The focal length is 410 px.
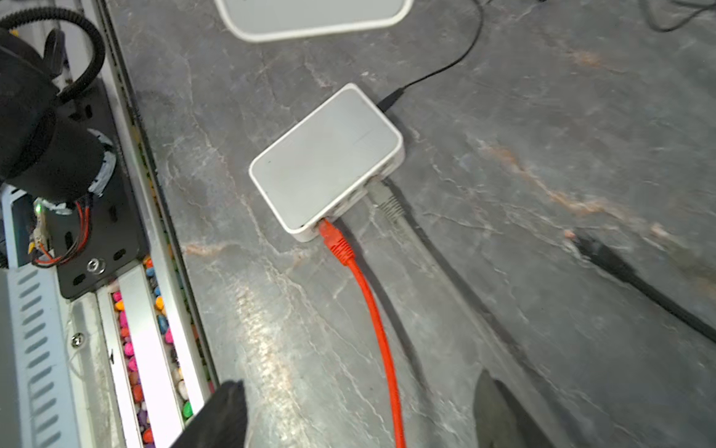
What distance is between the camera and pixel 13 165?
266mm

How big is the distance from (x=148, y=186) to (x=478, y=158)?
0.27 metres

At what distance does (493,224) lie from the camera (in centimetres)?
28.4

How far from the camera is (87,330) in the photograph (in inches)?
12.75

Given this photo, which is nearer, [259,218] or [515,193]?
[515,193]

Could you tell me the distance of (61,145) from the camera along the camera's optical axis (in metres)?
0.30

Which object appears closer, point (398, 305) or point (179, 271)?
point (398, 305)

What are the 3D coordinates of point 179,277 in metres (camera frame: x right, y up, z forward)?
(-0.139, -0.037, 0.333)

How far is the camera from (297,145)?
30.7 cm

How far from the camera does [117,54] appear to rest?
16.17 inches

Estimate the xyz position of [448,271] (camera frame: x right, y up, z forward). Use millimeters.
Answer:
(60, -28, 282)

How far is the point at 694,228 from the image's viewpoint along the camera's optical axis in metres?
0.26

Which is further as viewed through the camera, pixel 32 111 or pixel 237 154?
pixel 237 154

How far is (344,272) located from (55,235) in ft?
0.81

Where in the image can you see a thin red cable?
(341, 249)

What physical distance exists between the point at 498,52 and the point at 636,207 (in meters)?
0.15

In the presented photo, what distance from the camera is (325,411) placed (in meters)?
0.28

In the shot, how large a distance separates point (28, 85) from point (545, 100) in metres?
0.35
